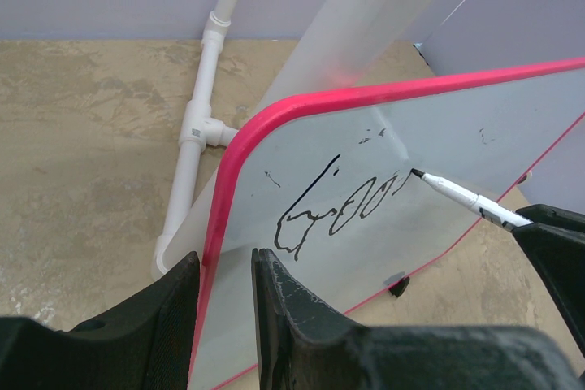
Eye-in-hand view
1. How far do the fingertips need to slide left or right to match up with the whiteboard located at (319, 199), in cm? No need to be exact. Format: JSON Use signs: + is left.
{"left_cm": -4}
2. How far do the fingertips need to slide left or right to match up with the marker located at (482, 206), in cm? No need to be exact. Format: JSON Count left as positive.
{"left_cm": -13}
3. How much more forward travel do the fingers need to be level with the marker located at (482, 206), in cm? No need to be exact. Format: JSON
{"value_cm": 4}
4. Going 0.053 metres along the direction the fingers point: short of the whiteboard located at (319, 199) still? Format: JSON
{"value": false}
